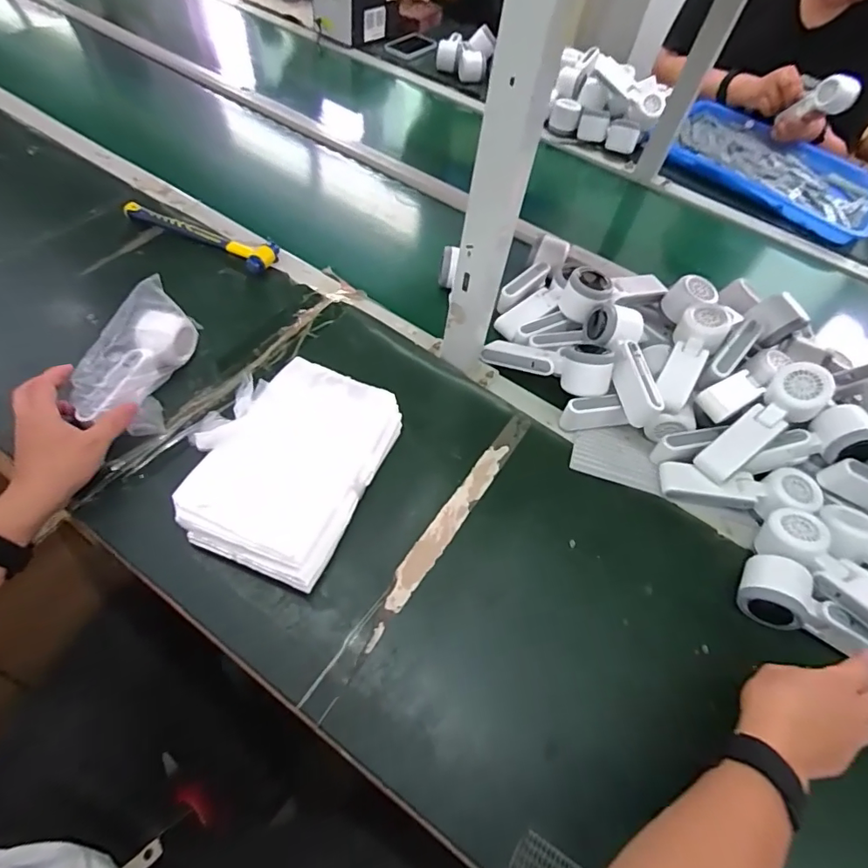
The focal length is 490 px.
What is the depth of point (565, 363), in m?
0.608
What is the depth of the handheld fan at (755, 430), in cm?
57.2
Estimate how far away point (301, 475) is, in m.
0.501
